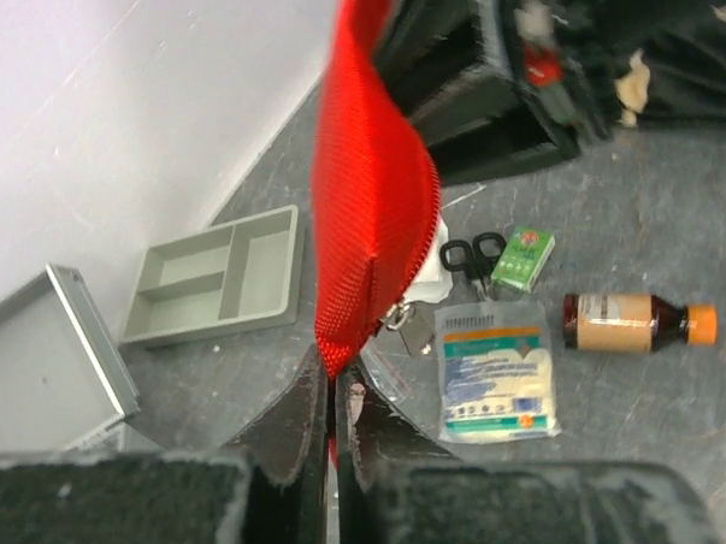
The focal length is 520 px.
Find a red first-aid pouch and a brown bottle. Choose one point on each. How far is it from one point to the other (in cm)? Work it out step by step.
Red first-aid pouch: at (372, 175), depth ~ 10.7 cm
Brown bottle: at (631, 324), depth ~ 37.2 cm
Offset in the image plane ~ 20.8 cm
Depth offset = 37.2 - 10.7 = 26.5 cm
Straight-line distance = sqrt(offset in the image plane**2 + depth offset**2) = sqrt(20.8**2 + 26.5**2) = 33.7 cm
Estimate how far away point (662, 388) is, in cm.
38.0
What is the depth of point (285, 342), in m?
0.554
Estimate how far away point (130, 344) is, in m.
0.657
